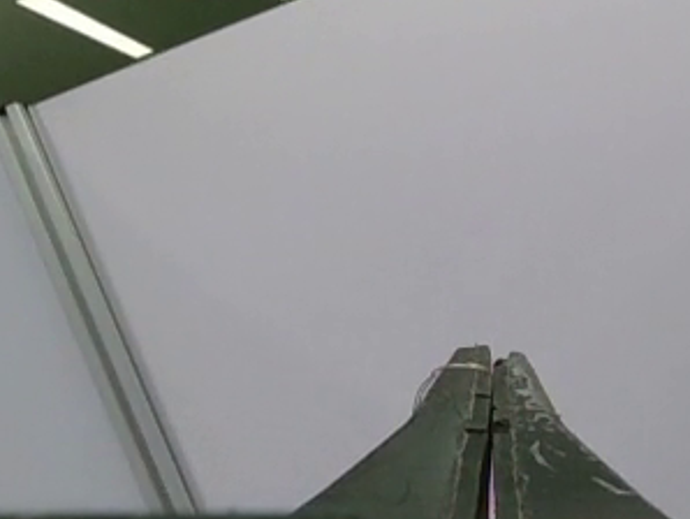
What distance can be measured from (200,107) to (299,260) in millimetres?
158

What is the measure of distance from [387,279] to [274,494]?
0.689 ft

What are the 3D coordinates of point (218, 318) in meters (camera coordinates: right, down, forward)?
(-0.105, 0.050, 0.807)

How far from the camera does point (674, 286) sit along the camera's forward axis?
0.738 m

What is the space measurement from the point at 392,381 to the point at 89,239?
0.289 meters

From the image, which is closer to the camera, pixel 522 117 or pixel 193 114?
pixel 522 117

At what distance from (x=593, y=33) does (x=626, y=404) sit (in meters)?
0.319

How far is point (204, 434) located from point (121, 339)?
10.7 cm

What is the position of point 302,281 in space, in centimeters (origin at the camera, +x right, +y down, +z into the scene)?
(-3.4, 1.9, 79.4)

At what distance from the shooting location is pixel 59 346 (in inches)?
30.74

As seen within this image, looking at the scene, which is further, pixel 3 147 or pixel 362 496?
pixel 3 147

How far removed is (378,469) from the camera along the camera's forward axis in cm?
9.3

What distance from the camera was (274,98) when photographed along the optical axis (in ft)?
2.618

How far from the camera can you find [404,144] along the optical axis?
778 millimetres

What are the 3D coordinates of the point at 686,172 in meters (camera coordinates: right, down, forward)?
(0.290, -0.074, 0.735)

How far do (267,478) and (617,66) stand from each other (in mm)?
465

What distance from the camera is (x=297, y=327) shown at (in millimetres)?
795

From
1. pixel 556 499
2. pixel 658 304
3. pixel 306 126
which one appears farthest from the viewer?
pixel 306 126

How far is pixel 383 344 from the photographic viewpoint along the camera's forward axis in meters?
0.782

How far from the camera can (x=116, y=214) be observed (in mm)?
823

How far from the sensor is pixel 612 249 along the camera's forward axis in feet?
2.450

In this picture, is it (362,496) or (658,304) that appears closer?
(362,496)

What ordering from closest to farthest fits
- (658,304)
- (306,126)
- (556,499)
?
(556,499) < (658,304) < (306,126)
